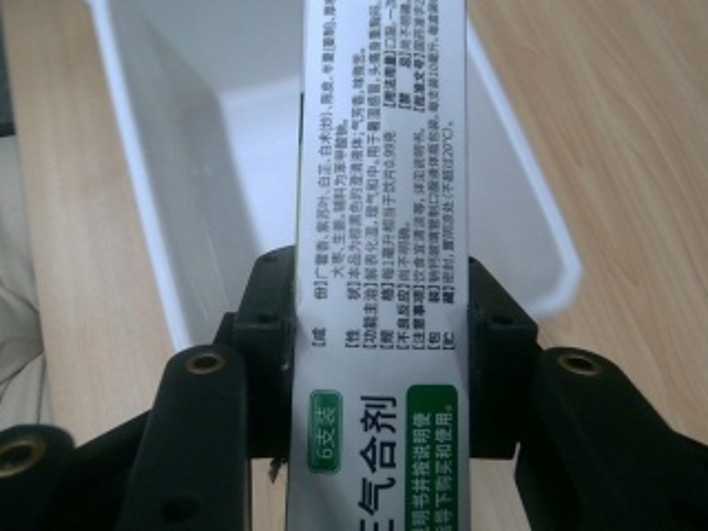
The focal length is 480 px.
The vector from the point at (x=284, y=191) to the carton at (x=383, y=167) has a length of 275mm.
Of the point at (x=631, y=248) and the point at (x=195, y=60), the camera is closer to the point at (x=195, y=60).
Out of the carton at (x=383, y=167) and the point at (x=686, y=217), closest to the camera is the carton at (x=383, y=167).
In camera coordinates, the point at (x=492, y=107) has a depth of 246mm.
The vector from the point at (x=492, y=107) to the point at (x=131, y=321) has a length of 256mm.
